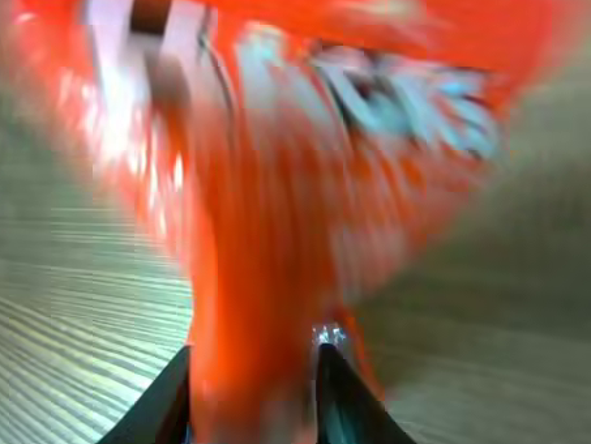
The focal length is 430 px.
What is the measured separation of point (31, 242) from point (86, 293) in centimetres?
6.6

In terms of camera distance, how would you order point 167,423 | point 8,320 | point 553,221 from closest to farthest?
point 167,423 < point 553,221 < point 8,320

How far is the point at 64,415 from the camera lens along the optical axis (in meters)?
0.226

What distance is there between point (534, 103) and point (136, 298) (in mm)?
200

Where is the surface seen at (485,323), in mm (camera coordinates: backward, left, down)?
(-154, -66, 35)

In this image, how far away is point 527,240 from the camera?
0.153 meters

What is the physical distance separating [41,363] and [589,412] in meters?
0.265

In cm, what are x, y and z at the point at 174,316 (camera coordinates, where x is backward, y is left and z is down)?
(-20.7, 6.1, 4.7)

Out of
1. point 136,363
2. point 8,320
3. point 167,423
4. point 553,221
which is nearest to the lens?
point 167,423

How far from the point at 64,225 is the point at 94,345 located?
0.079m

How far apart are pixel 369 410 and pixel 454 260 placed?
0.107 m

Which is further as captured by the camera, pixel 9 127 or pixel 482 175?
pixel 9 127

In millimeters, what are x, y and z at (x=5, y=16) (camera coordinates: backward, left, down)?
(-328, 240, -171)

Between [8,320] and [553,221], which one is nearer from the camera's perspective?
[553,221]

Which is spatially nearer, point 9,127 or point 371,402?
point 371,402

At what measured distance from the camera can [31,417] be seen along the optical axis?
0.237 meters

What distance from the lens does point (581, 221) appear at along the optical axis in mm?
148

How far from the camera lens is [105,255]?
23.4 centimetres

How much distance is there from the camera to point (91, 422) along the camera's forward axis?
8.56 inches

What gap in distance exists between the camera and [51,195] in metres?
0.263

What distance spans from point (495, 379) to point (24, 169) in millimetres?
303

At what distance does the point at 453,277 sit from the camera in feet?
0.527

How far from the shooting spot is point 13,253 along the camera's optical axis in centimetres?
26.9
